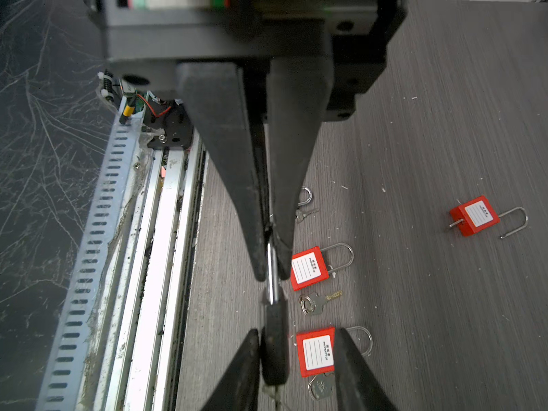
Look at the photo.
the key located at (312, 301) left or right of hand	right
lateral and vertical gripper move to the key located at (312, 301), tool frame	right 19 millimetres, down 137 millimetres
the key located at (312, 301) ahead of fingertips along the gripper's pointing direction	142 millimetres
